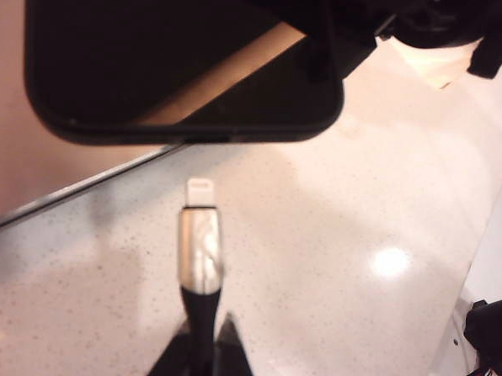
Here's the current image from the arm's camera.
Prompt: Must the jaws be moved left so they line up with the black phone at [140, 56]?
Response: yep

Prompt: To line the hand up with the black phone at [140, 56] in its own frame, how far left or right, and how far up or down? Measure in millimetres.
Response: It's 16 millimetres left and 59 millimetres up in the gripper's frame.

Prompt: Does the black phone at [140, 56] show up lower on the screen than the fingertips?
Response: Nope.

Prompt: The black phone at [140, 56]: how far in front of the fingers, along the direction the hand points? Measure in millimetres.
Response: Looks like 29 millimetres.

